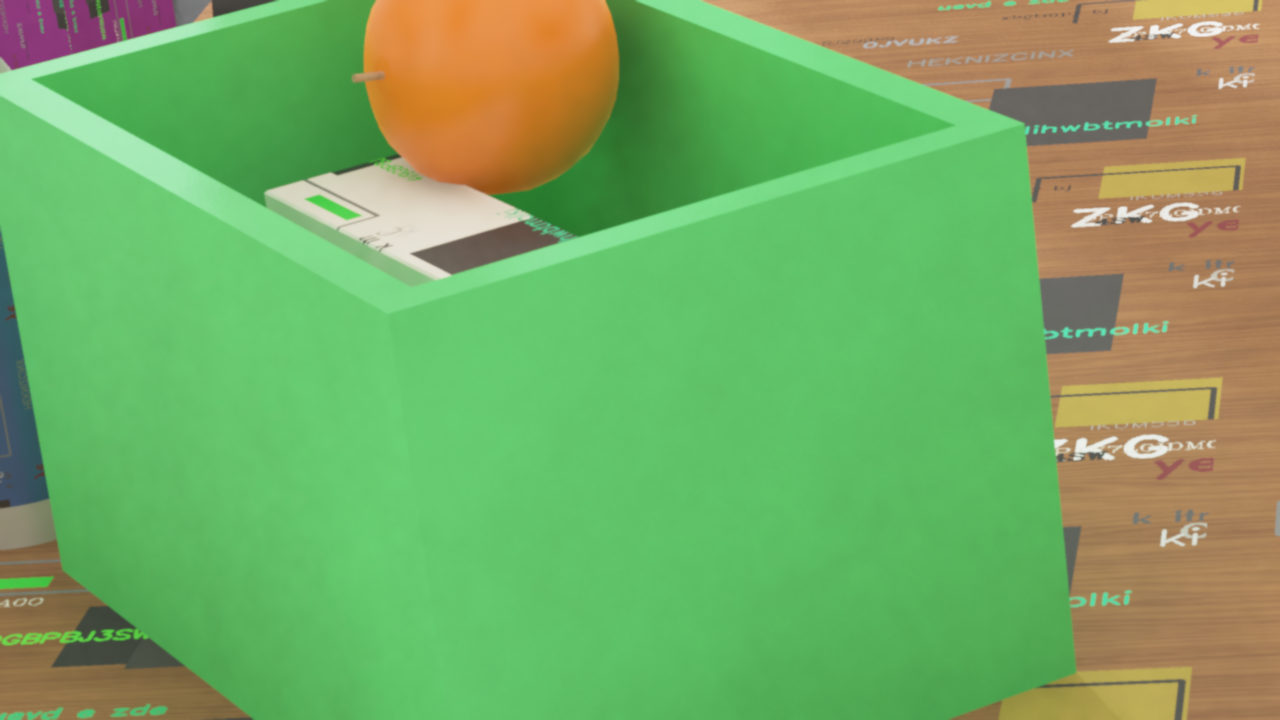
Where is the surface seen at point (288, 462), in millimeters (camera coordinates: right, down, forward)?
(-99, 29, 1275)

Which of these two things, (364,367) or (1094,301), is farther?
(1094,301)

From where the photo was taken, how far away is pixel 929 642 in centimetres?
129.4

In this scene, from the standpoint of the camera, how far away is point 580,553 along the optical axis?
1.228 metres

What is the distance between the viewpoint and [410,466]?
119.5 cm

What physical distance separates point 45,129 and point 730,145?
0.210 metres

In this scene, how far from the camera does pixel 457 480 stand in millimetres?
1203

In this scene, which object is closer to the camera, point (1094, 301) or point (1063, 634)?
point (1063, 634)

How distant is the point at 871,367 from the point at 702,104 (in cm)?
17.2

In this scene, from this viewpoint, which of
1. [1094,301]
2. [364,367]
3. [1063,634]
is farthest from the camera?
[1094,301]

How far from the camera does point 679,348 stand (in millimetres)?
1226

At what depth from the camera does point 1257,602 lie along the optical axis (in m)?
1.354

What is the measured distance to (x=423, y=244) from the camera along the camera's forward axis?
135.8cm

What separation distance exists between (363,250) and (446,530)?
18.7cm

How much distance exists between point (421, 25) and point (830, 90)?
0.139 metres

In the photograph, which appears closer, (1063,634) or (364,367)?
(364,367)

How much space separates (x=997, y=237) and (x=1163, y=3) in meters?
0.689

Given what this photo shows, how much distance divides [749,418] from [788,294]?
1.42 inches

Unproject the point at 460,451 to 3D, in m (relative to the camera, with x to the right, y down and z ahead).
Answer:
(-0.048, 0.024, 1.201)

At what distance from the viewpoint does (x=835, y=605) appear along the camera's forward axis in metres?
1.274

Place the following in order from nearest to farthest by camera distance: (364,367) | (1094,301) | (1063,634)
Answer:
(364,367) → (1063,634) → (1094,301)

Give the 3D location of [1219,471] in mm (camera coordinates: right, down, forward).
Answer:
(186, 36, 1451)

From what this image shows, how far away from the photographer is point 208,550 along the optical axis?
135.6 centimetres
